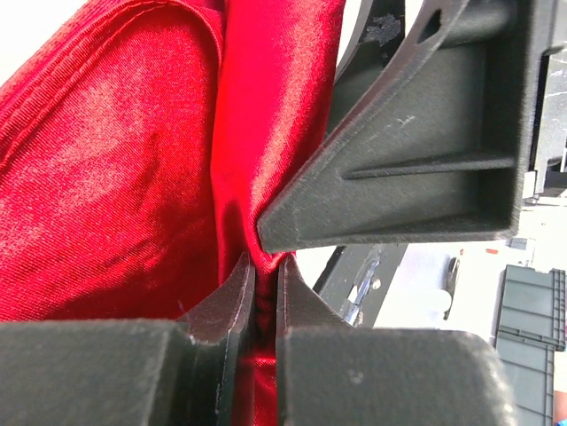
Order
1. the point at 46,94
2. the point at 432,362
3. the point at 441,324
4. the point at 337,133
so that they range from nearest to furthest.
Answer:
the point at 432,362
the point at 46,94
the point at 337,133
the point at 441,324

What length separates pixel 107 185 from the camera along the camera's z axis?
0.107m

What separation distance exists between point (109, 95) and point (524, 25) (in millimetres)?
115

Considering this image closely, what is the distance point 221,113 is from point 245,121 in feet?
0.044

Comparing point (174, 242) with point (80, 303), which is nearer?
point (80, 303)

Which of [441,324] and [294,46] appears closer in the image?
[294,46]

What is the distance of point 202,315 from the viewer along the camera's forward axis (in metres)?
0.082

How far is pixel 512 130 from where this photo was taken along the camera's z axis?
0.096 m

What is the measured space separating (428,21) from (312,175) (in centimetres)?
5.3

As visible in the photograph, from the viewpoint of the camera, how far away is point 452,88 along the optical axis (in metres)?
0.102

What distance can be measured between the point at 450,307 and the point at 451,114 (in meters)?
0.797

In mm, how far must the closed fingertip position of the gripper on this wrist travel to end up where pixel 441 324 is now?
779

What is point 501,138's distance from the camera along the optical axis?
0.100 metres

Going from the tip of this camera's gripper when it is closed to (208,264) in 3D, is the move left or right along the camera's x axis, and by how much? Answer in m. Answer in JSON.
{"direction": "left", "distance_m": 0.026}

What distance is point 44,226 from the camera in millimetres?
94

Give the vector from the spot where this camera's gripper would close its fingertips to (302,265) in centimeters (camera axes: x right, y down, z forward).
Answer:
(1.7, 1.2, 7.2)

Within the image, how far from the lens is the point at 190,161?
132 millimetres

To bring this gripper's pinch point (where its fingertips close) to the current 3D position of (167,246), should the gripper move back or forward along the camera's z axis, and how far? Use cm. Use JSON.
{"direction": "back", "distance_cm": 2.0}

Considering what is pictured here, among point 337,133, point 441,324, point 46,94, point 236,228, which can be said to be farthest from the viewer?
point 441,324

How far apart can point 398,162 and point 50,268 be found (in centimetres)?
10.8

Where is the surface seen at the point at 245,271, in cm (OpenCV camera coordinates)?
(-1.4, 1.8, 11.8)

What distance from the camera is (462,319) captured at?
2.948 ft

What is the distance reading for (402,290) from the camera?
1.475 feet

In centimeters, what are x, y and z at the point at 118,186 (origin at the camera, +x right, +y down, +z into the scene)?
(-5.3, -1.0, 11.0)

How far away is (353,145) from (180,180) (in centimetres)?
6.5

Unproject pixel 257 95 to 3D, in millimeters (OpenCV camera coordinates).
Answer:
(-10, -41, 117)

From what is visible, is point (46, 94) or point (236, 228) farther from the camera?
point (236, 228)
